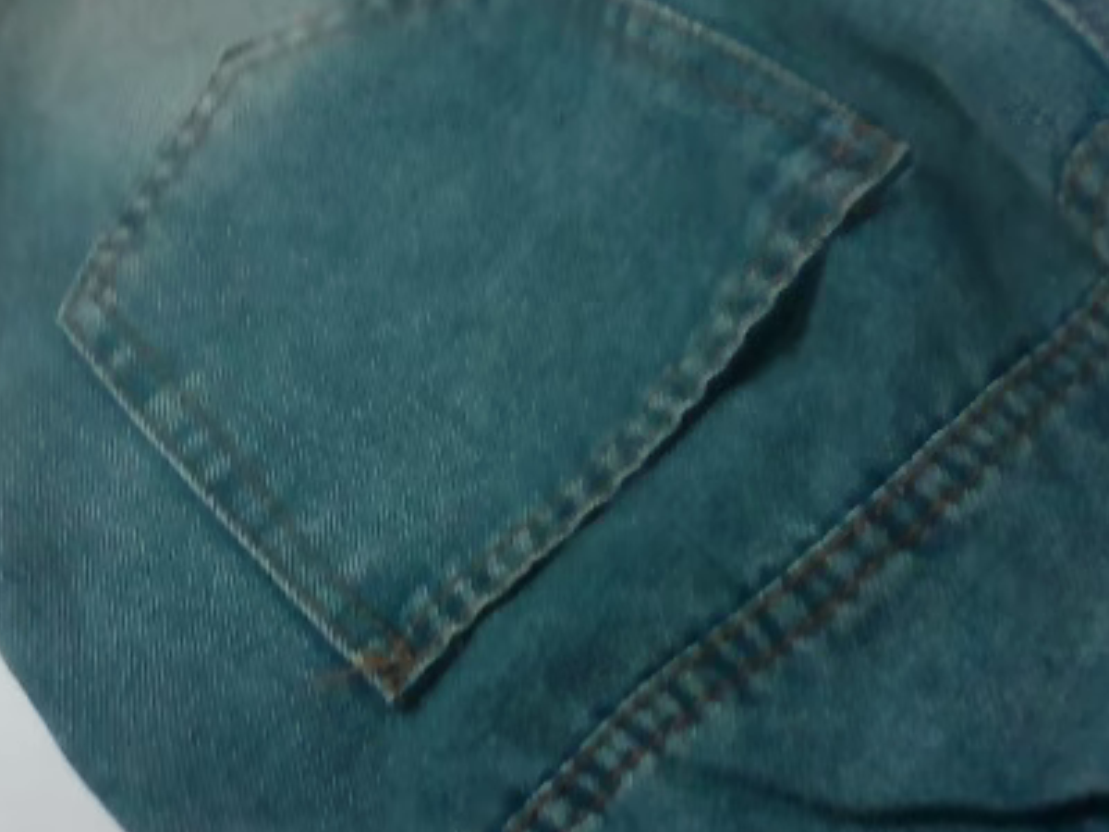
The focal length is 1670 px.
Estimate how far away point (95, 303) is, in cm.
31.6
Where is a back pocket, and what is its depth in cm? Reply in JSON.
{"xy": [461, 231], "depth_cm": 29.7}
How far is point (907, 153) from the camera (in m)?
0.273
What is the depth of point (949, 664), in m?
0.234
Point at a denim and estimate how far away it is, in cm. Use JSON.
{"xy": [622, 414], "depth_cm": 26.9}
